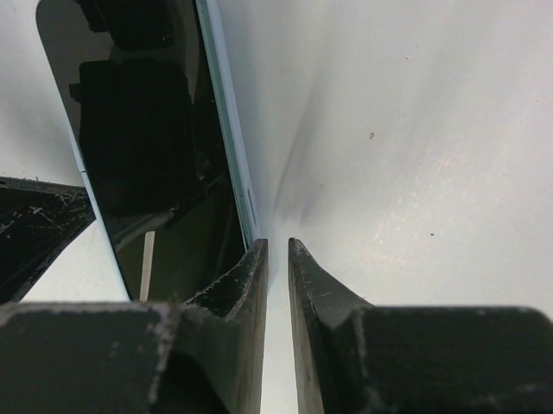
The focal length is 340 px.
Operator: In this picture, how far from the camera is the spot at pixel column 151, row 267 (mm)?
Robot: It's 165 mm away.
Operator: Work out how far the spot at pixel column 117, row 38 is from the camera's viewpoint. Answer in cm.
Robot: That's 13.0 cm.
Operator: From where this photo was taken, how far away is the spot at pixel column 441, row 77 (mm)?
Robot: Around 135 mm.
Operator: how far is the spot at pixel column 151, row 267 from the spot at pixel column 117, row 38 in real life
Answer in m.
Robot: Approximately 0.100 m.
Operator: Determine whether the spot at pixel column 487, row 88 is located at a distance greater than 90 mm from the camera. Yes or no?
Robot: Yes
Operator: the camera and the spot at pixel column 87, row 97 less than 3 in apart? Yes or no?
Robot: No
